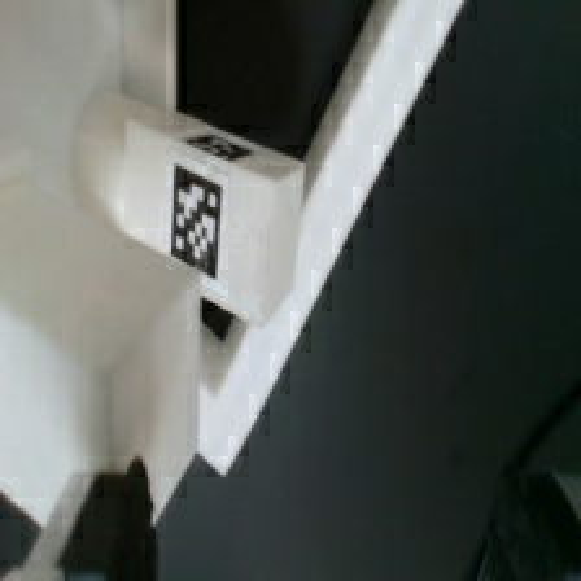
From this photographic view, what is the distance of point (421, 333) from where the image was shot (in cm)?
23.0

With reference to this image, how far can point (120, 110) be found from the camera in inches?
6.34

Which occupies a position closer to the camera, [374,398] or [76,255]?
[76,255]

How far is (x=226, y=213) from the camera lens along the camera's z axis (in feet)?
0.471

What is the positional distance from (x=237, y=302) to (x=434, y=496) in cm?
17.5

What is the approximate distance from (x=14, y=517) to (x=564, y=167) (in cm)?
32.6

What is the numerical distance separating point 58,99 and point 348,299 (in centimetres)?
14.3

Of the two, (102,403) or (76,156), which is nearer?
(102,403)

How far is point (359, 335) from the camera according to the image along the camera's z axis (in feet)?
0.749

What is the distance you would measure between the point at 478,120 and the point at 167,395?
16.6cm

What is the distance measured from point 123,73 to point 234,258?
0.251 ft

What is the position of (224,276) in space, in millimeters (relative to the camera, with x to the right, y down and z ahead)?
(-26, -2, 148)

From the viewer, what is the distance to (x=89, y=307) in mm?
103

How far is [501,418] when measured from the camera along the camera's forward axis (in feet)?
0.820

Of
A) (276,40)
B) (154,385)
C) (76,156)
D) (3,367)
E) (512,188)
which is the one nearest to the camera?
(3,367)

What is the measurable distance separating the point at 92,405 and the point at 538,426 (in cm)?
25.7

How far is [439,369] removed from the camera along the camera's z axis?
238 millimetres

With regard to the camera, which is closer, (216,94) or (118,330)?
(118,330)

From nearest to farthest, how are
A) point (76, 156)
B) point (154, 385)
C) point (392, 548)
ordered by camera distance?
point (154, 385)
point (76, 156)
point (392, 548)

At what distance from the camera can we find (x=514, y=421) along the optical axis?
0.251m

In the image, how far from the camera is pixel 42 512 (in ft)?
0.288

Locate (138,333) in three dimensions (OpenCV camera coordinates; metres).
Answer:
(-0.038, 0.007, 0.100)

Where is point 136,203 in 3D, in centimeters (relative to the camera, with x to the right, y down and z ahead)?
(-6.1, -1.8, 15.7)
